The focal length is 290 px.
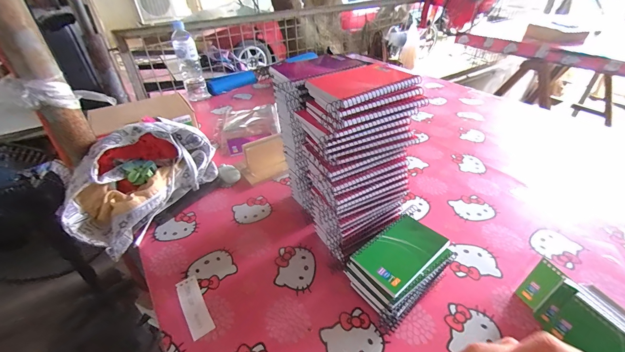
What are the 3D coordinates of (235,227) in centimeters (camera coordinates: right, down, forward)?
(-15.2, 10.3, 56.8)

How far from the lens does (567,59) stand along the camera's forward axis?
5.010 feet

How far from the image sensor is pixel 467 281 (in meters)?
0.46

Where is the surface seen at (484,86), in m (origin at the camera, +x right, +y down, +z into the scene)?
(1.490, -0.775, 2.473)

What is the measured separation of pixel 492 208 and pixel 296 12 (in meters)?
1.23

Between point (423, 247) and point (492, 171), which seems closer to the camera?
point (423, 247)

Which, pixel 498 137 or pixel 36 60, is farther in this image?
pixel 498 137

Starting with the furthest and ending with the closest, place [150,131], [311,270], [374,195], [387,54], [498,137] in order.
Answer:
[387,54]
[498,137]
[150,131]
[311,270]
[374,195]

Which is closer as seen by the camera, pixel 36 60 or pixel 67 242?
pixel 36 60

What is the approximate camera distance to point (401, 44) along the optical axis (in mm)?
1739

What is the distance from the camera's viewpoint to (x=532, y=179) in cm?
66.9

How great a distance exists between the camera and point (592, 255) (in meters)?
0.49

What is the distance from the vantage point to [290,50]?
1435 millimetres

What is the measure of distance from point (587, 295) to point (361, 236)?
0.29m

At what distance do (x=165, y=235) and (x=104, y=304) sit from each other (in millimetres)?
1030

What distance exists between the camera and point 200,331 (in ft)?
1.35

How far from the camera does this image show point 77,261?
1.29 meters

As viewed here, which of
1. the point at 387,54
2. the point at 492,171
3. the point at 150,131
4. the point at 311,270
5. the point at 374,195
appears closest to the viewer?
the point at 374,195

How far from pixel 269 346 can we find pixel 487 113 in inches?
38.29

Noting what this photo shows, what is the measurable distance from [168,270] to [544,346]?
0.51 metres

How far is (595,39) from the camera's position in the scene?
1697 millimetres

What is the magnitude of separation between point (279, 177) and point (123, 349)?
1.10 m

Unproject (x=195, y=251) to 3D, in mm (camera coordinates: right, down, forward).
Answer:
(-215, 139, 523)
